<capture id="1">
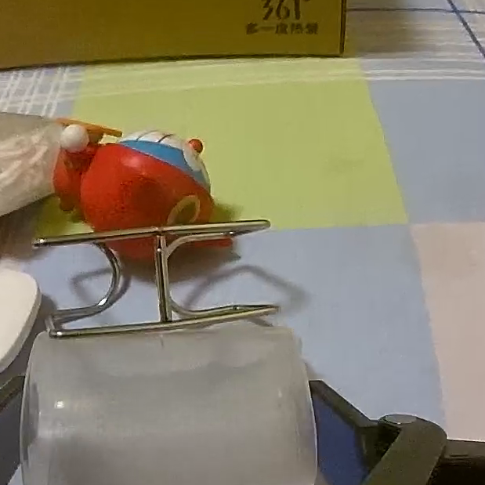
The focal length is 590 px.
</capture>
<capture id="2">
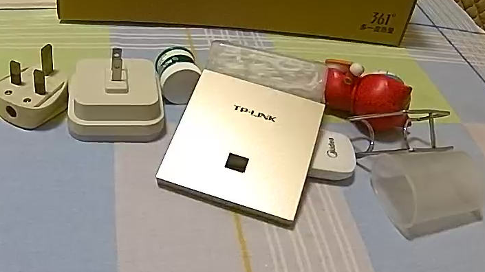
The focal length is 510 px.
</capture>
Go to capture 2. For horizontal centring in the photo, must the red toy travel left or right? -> left
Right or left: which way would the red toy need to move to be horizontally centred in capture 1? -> right
